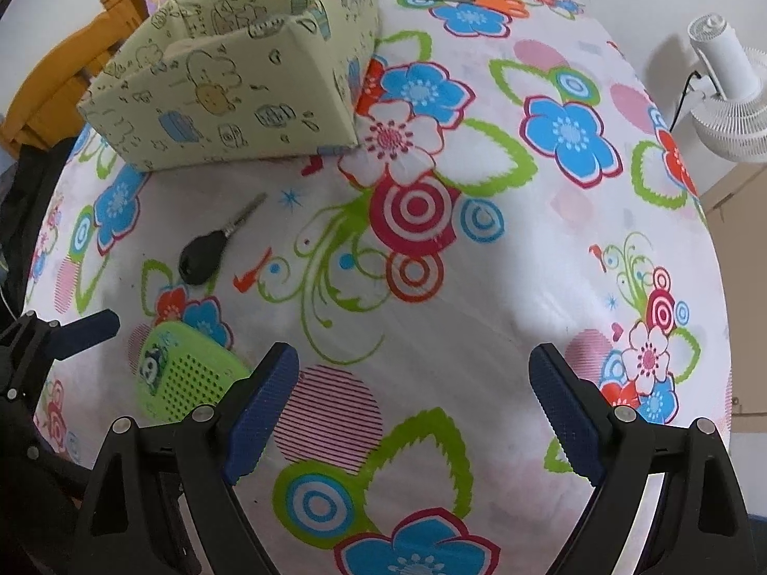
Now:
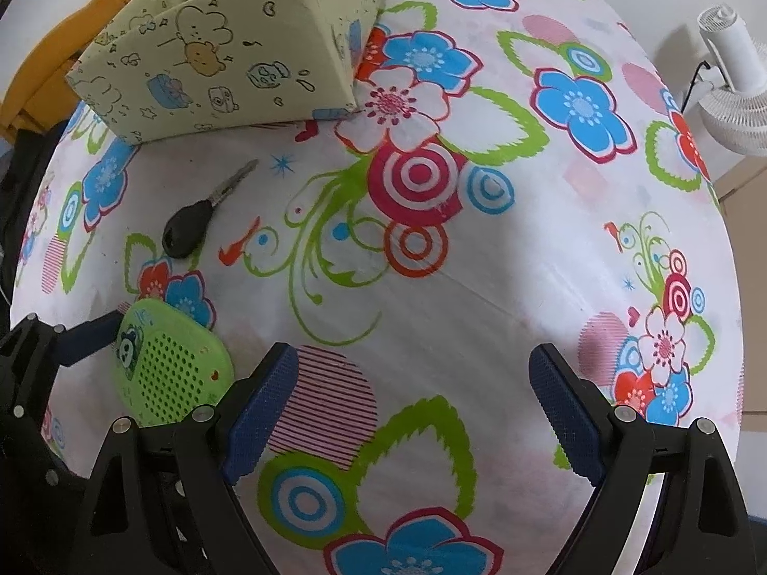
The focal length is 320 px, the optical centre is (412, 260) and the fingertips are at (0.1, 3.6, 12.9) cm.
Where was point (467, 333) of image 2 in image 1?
[462, 352]
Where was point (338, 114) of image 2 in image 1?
[341, 150]
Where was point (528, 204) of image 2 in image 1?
[517, 232]
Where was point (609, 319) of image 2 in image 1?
[594, 336]
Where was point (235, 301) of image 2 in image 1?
[251, 325]
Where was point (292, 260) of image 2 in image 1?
[302, 288]
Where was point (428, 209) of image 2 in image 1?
[425, 240]
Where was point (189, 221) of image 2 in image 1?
[204, 250]
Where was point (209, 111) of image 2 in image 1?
[218, 146]
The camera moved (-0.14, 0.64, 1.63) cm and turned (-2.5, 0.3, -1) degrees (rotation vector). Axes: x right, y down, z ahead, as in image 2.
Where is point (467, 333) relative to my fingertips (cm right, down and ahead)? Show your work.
In image 1: (462, 352)
Lens distortion: small
Without the rotation = (462, 352) rotated by (2.5, -0.3, 1) degrees = (458, 338)
Disparity in x = 458 − 467 = -9 px, too small to triangulate
Depth ≈ 13.5 cm
Right of the camera = (x − centre x) × depth ÷ focal length = (467 − 412) × 13.5 ÷ 320 = 2.3 cm
Down from the camera = (y − centre y) × depth ÷ focal length = (333 − 260) × 13.5 ÷ 320 = 3.1 cm
From the fingertips = (right, down, depth) − fingertips = (2.3, 3.1, 13.5) − (0.1, 3.6, 12.9) = (2.2, -0.5, 0.6) cm
If I closed now, would that point be between the fingertips? maybe
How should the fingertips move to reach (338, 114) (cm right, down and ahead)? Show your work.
In image 1: (341, 150)
Lens distortion: too large to triangulate
Depth ≈ 15.9 cm
Right of the camera ≈ -4.0 cm
Down from the camera ≈ -8.0 cm
From the fingertips = (right, down, depth) − fingertips = (-4.0, -8.0, 15.9) − (0.1, 3.6, 12.9) = (-4.1, -11.6, 3.0) cm
If I closed now, would that point be between the fingertips? no
